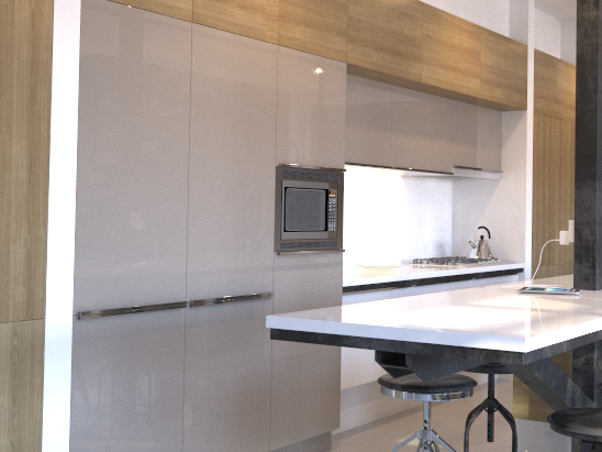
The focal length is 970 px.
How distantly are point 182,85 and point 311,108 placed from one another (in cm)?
93

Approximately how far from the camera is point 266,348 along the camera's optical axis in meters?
4.51

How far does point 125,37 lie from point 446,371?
1.80 m

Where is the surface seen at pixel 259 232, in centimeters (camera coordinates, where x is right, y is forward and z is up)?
(-19, 445, -3)

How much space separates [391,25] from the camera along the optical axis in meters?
5.39

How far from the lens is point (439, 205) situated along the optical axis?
7.26m

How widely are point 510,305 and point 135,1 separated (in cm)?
182

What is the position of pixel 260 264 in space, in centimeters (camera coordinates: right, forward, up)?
(-18, 446, -17)

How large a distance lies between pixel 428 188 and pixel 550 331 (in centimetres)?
454

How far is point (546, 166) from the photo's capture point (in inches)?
292

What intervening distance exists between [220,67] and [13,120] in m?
1.11

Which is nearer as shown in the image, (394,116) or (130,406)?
(130,406)

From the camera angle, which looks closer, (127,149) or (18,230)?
(18,230)

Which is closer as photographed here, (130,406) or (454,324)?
(454,324)

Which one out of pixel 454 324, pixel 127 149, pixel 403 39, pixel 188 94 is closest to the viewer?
pixel 454 324

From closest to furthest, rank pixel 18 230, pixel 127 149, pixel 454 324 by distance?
pixel 454 324 < pixel 18 230 < pixel 127 149

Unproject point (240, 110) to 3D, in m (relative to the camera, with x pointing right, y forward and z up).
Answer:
(-0.27, 4.31, 0.51)

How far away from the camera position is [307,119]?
4.73m

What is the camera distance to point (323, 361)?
16.1 ft

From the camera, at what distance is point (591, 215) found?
4.05 m

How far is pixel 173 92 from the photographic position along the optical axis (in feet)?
13.0

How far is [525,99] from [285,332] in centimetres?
466

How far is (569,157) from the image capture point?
7.85m
